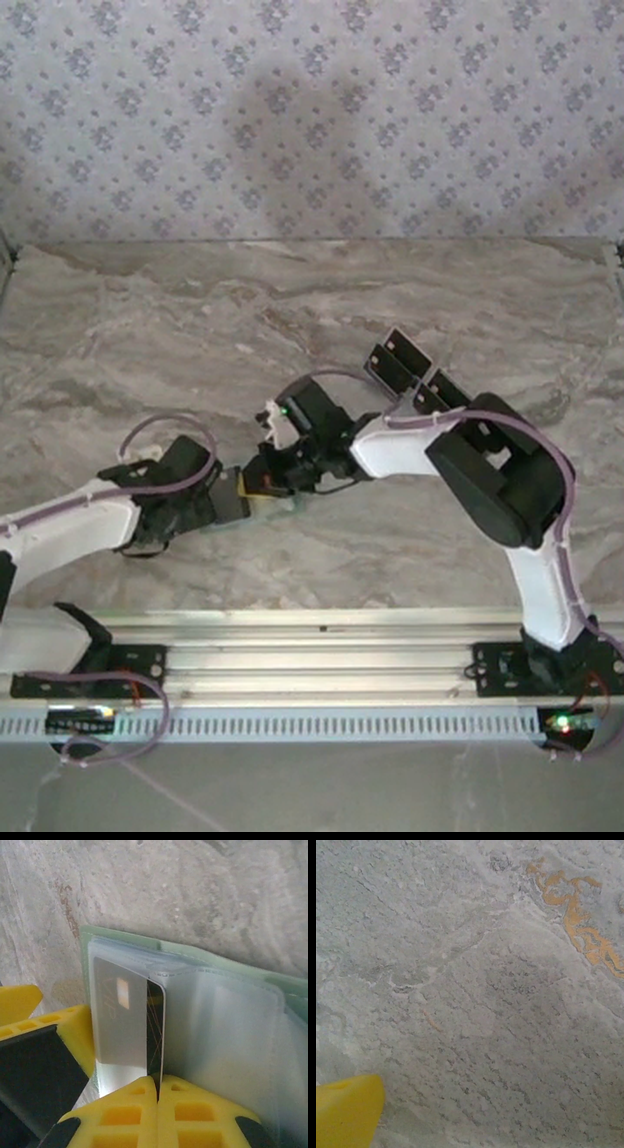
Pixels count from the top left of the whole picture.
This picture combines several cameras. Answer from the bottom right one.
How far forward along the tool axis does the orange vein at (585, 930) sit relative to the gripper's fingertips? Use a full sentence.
The fingertips would come level with the orange vein at (585, 930) after a forward move of 1.0 inches.

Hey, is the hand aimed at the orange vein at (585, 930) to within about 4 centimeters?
No

